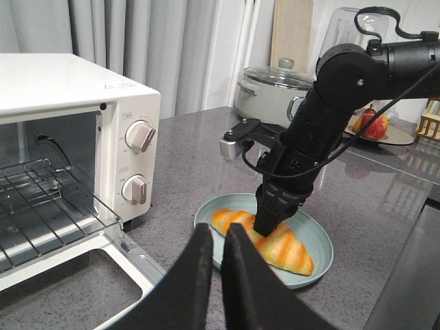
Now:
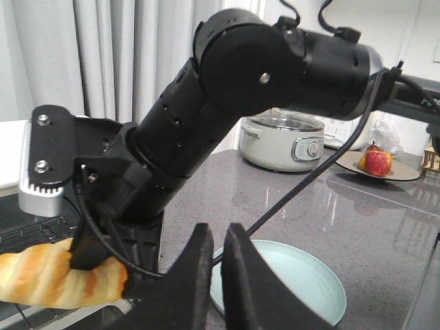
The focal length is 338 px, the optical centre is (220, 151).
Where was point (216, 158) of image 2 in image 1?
[209, 114]
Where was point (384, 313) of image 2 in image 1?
[370, 269]
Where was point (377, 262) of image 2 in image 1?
[366, 221]
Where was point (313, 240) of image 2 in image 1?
hidden
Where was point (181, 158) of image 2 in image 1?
moved
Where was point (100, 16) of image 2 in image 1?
out of view
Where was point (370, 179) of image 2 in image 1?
[364, 142]
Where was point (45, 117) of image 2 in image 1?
moved
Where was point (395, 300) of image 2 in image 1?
[381, 257]
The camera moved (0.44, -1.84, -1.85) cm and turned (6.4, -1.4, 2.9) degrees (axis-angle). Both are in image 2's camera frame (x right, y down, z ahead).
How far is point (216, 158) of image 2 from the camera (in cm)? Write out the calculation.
Match in image 1: (209, 114)
Lens distortion: small
Corrected for the turn = (209, 114) rotated by (-6.4, 1.4, -2.9) degrees = (216, 152)
Disparity in y = 152 − 158 = -6 px, too small to triangulate
Estimated depth ≈ 103.0 cm
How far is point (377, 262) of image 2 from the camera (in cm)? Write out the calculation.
Match in image 1: (366, 221)
Lens distortion: small
Corrected for the turn = (366, 221) rotated by (-6.4, 1.4, -2.9) degrees = (385, 254)
Disparity in x = 385 − 377 = 8 px, too small to triangulate
Estimated depth ≈ 60.6 cm
